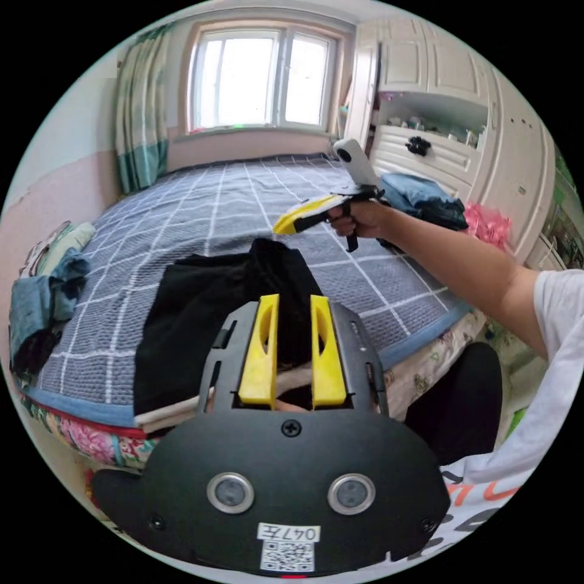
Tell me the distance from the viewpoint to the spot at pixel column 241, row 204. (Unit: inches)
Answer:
It's about 28.9 in away.
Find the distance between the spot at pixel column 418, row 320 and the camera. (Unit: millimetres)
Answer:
Close to 363 mm.
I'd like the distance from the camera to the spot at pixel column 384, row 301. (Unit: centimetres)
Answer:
It's roughly 39.9 cm from the lens.
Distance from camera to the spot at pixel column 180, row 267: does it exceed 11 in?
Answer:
Yep
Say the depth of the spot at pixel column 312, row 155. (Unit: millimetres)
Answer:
It's roughly 1814 mm from the lens.
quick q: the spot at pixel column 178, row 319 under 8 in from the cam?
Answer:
Nope
